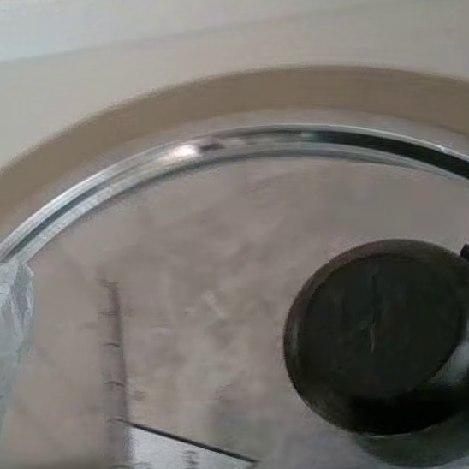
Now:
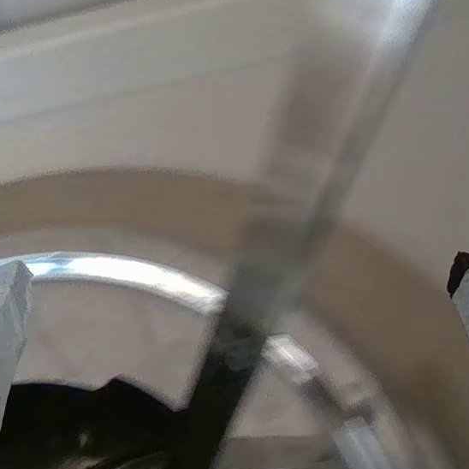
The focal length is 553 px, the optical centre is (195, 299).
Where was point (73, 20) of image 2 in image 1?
out of view
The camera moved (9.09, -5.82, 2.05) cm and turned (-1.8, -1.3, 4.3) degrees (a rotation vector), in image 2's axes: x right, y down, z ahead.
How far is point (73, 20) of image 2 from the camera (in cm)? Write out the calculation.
In image 1: out of view, so can't triangulate
Depth ≈ 20.4 cm
